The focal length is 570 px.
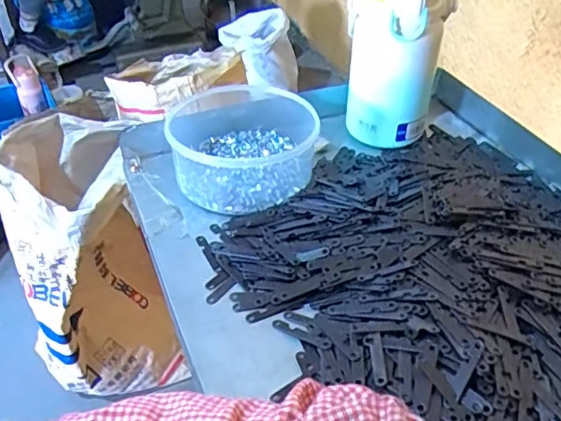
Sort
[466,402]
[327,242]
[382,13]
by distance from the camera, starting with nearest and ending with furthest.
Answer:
1. [466,402]
2. [327,242]
3. [382,13]

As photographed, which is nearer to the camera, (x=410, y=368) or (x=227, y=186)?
(x=410, y=368)

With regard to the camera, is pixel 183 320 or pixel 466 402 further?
pixel 183 320

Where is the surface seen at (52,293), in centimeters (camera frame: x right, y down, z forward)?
(-43.3, 15.8, 107.9)

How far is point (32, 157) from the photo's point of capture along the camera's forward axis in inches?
47.41

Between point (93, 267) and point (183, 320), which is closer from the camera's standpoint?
point (183, 320)

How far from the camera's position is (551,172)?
0.593 metres

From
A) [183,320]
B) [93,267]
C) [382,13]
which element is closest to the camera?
[183,320]

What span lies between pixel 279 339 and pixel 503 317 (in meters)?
0.167

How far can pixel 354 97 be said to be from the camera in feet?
2.104

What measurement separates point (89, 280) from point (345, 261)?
90.1 cm

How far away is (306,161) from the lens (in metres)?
0.607

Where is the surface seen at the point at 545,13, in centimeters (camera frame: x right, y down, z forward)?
(68.0, -50.6, 148.7)

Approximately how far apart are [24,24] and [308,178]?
2284 millimetres

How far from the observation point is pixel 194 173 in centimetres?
58.1

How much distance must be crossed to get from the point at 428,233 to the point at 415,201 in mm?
48

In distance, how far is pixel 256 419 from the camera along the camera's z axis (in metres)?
0.305

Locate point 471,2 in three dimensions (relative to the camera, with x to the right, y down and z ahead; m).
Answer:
(0.575, -0.628, 1.743)

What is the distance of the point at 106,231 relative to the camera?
1.270 metres

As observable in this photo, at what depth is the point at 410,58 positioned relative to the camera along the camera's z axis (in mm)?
576

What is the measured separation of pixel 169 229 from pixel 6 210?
66.3 cm

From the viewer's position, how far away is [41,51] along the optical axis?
2564 millimetres

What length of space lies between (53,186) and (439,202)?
0.964m
